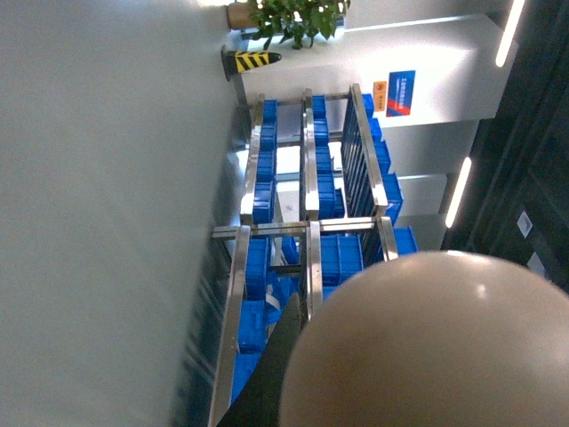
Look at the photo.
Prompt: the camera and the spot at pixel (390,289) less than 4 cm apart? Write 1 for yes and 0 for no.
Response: 0

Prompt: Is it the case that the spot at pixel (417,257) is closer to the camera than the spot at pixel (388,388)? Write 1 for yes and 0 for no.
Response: 0

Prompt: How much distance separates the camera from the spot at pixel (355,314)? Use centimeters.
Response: 8.0

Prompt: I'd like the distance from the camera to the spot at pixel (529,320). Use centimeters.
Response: 7.0

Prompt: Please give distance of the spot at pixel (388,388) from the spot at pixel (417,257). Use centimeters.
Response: 3.3

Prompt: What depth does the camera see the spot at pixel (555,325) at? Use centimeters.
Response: 7.0

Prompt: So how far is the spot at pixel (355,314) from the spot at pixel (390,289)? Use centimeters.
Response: 1.0

